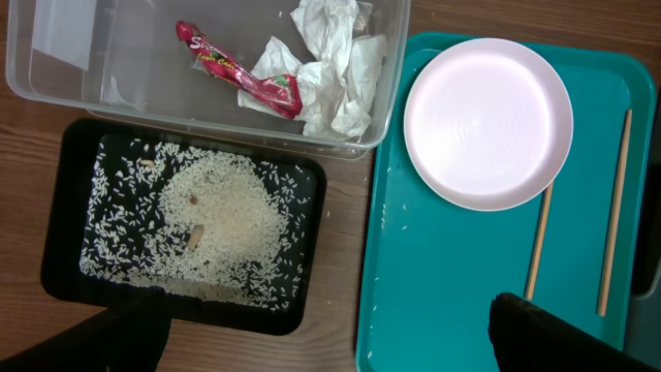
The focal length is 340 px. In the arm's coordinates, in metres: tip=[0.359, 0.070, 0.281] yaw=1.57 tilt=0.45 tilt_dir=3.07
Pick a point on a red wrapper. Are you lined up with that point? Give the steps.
Red wrapper: pixel (274, 89)
Spot straight below the gripper: (321, 215)
Gap right in the image ≈ -0.050 m
Gap up in the image ≈ 0.131 m
Image right, in the arm's axes = (cos(yaw), sin(yaw)) = (cos(1.57), sin(1.57)) = (0.001, 1.000)
Image up, in the arm's axes = (-sin(yaw), cos(yaw)) = (-1.000, 0.001)
Move = gap right * image right + gap up * image up = -0.050 * (0.001, 1.000) + 0.131 * (-1.000, 0.001) = (-0.131, -0.050) m
New position = tip + move = (0.359, 0.070) + (-0.131, -0.050) = (0.228, 0.020) m
Length of the move = sqrt((-0.131)^2 + (-0.050)^2) = 0.140 m
Lined up (within 0.02 m)? 0.140 >= 0.02, so no
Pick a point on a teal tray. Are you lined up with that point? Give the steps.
Teal tray: pixel (444, 264)
Spot straight below the gripper: (321, 215)
Gap right in the image ≈ 0.142 m
Gap up in the image ≈ -0.055 m
Image right, in the arm's axes = (cos(yaw), sin(yaw)) = (cos(1.57), sin(1.57)) = (0.001, 1.000)
Image up, in the arm's axes = (-sin(yaw), cos(yaw)) = (-1.000, 0.001)
Move = gap right * image right + gap up * image up = 0.142 * (0.001, 1.000) + (-0.055) * (-1.000, 0.001) = (0.055, 0.142) m
New position = tip + move = (0.359, 0.070) + (0.055, 0.142) = (0.414, 0.212) m
Length of the move = sqrt(0.055^2 + 0.142^2) = 0.152 m
Lined up (within 0.02 m)? 0.152 >= 0.02, so no
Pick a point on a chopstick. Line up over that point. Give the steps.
Chopstick: pixel (616, 206)
Spot straight below the gripper: (321, 215)
Gap right in the image ≈ 0.341 m
Gap up in the image ≈ 0.014 m
Image right, in the arm's axes = (cos(yaw), sin(yaw)) = (cos(1.57), sin(1.57)) = (0.001, 1.000)
Image up, in the arm's axes = (-sin(yaw), cos(yaw)) = (-1.000, 0.001)
Move = gap right * image right + gap up * image up = 0.341 * (0.001, 1.000) + 0.014 * (-1.000, 0.001) = (-0.014, 0.341) m
New position = tip + move = (0.359, 0.070) + (-0.014, 0.341) = (0.345, 0.411) m
Length of the move = sqrt((-0.014)^2 + 0.341^2) = 0.341 m
Lined up before the move (within 0.02 m)? 0.341 >= 0.02, so no
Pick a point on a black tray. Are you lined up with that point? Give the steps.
Black tray: pixel (69, 285)
Spot straight below the gripper: (321, 215)
Gap right in the image ≈ -0.280 m
Gap up in the image ≈ -0.081 m
Image right, in the arm's axes = (cos(yaw), sin(yaw)) = (cos(1.57), sin(1.57)) = (0.001, 1.000)
Image up, in the arm's axes = (-sin(yaw), cos(yaw)) = (-1.000, 0.001)
Move = gap right * image right + gap up * image up = -0.280 * (0.001, 1.000) + (-0.081) * (-1.000, 0.001) = (0.081, -0.280) m
New position = tip + move = (0.359, 0.070) + (0.081, -0.280) = (0.440, -0.210) m
Length of the move = sqrt(0.081^2 + (-0.280)^2) = 0.291 m
Lined up (within 0.02 m)? 0.291 >= 0.02, so no
